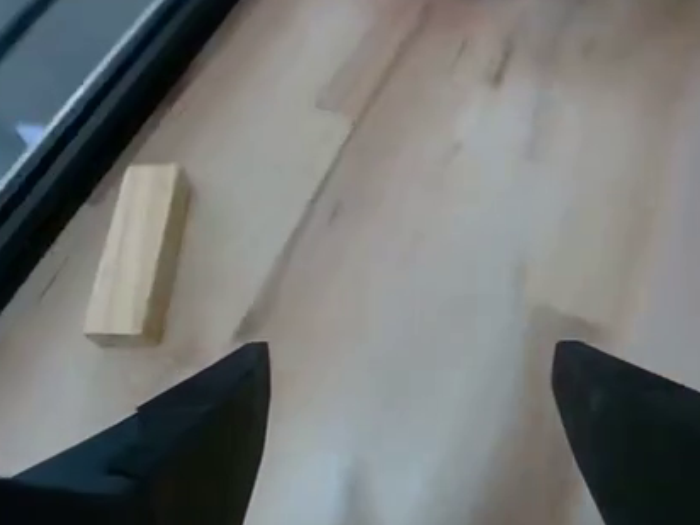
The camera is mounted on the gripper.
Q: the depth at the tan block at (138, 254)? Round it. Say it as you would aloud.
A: Twenty-two centimetres
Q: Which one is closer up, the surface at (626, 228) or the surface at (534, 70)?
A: The surface at (626, 228)
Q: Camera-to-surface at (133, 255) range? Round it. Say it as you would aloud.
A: Twenty-two centimetres
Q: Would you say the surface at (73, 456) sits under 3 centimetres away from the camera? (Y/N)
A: N
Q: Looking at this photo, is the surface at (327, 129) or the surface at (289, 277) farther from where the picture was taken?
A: The surface at (327, 129)
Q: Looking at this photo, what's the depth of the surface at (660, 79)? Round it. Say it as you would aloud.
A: Twenty-five centimetres
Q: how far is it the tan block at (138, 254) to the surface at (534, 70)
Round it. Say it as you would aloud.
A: Twenty centimetres
